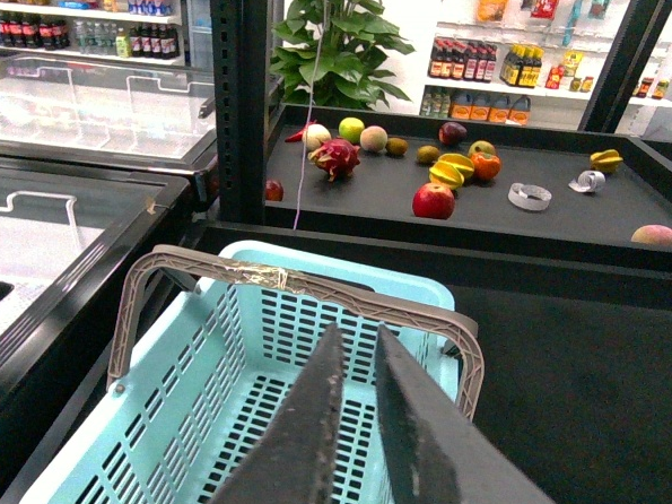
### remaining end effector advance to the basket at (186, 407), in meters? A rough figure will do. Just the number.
0.26

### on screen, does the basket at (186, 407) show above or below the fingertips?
Below.

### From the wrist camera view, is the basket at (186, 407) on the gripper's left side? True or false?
True.

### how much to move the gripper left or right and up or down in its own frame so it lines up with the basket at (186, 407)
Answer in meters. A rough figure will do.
left by 0.14, then down by 0.32

